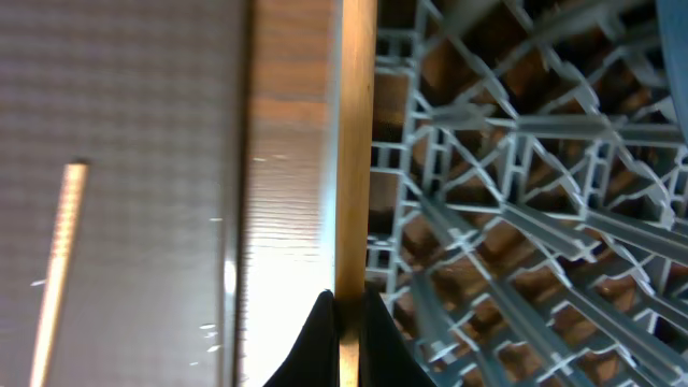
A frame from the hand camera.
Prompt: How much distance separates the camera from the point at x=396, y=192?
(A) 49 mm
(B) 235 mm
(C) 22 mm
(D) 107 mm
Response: B

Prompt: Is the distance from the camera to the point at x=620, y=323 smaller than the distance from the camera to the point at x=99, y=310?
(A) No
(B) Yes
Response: B

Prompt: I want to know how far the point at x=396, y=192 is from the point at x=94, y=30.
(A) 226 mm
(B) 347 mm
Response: A

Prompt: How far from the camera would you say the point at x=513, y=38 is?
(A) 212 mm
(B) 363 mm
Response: A

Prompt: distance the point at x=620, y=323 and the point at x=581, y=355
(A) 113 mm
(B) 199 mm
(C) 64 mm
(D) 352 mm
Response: C

